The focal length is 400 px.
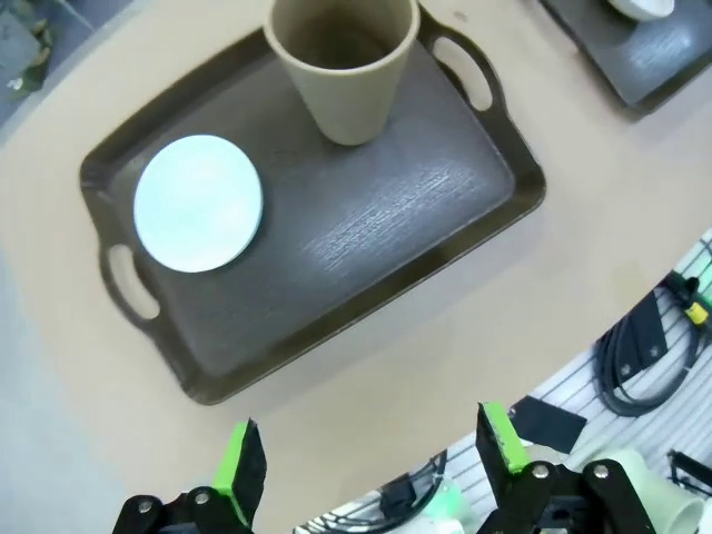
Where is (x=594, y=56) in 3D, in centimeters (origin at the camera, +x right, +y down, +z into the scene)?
(25.3, -22.8, 32.7)

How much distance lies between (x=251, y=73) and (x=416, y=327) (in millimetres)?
294

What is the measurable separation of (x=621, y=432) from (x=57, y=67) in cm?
223.2

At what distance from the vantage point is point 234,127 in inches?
14.22

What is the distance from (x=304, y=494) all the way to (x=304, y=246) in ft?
0.82

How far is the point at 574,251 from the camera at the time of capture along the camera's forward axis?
35.9 cm

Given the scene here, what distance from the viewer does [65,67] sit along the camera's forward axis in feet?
4.17

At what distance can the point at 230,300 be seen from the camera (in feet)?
1.20

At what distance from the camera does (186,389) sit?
0.35 metres

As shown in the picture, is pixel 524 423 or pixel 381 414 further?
pixel 524 423

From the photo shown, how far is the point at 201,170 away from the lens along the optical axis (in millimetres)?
334

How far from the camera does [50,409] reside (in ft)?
1.24

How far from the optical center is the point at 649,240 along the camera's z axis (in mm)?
356

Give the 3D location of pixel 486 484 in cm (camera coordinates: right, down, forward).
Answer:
(19.2, 30.5, 50.8)

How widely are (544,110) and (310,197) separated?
0.827ft

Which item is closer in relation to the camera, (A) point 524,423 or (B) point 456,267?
(B) point 456,267

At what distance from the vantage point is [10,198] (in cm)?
37.6

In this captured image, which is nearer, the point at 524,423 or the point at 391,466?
the point at 391,466

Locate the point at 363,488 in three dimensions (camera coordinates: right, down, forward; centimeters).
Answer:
(0.9, 21.8, 36.9)

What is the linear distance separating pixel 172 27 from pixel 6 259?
1.164 feet

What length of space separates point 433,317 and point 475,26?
305 millimetres
